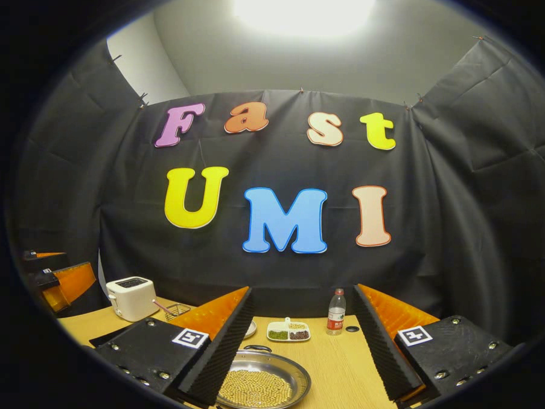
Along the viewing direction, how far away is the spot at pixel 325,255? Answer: The depth is 29.5 inches.
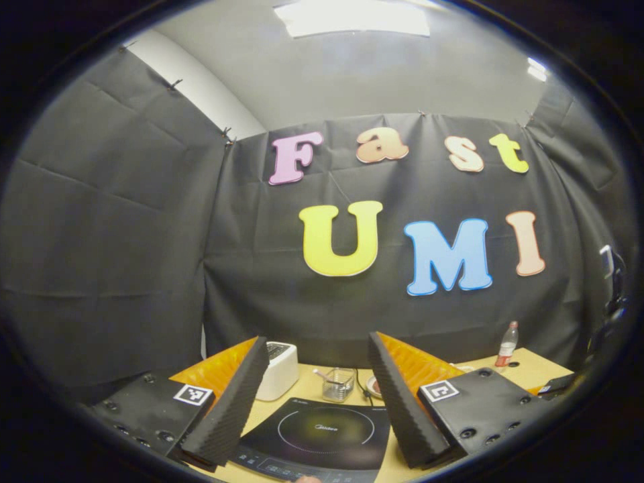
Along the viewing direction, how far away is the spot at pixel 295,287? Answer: The depth is 34.3 inches.
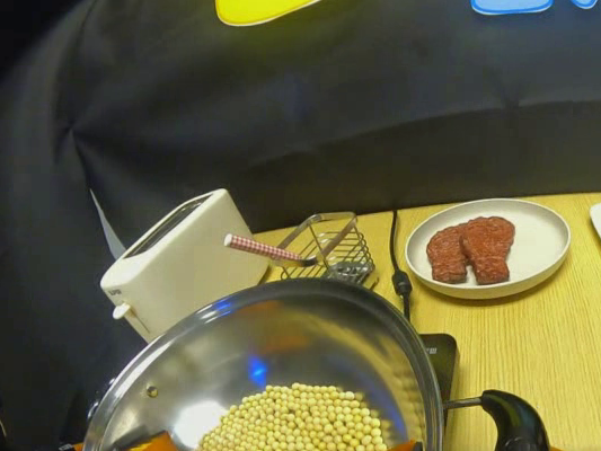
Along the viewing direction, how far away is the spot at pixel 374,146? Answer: The depth is 22.3 inches.
